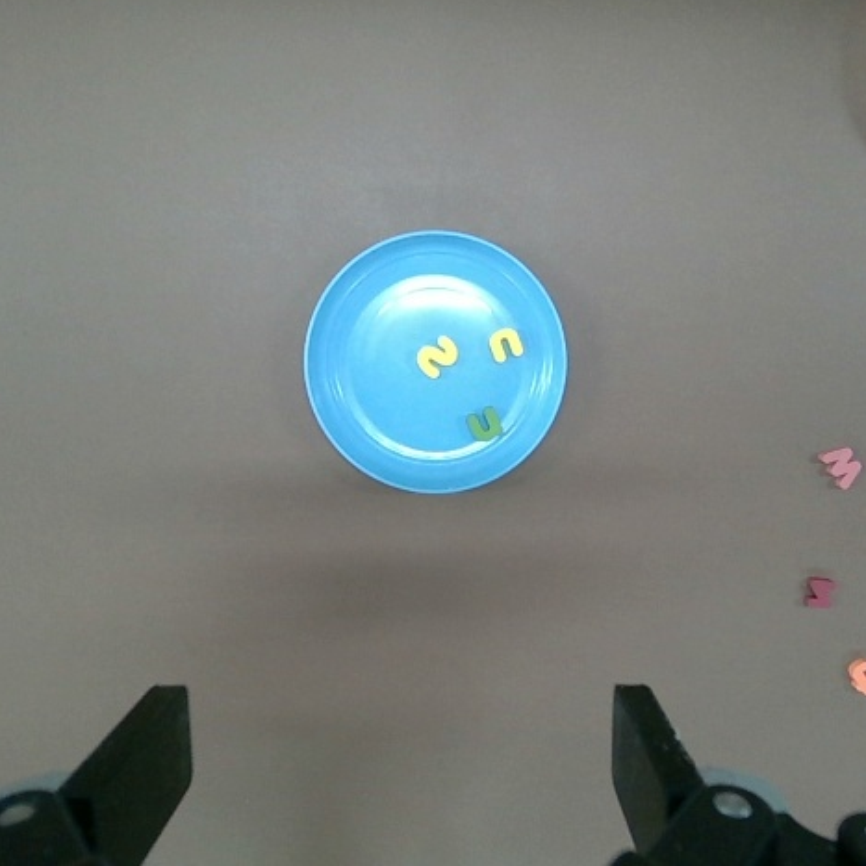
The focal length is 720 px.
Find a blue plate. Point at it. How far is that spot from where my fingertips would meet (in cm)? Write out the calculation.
Where the fingertips would meet: at (403, 700), depth ≈ 16.4 cm
Blue plate: at (386, 301), depth ≈ 55.0 cm
Forward = object depth − fingertip depth = 55.0 − 16.4 = 38.6 cm
Right of the fingertips ≈ -3.7 cm
Down from the fingertips ≈ -16.0 cm
Total distance = √(forward² + right² + down²) = √(38.6² + (-3.7)² + (-16.0)²) = 41.9 cm
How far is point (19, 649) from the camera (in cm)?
58.3
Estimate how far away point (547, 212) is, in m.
0.553
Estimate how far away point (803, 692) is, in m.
0.620
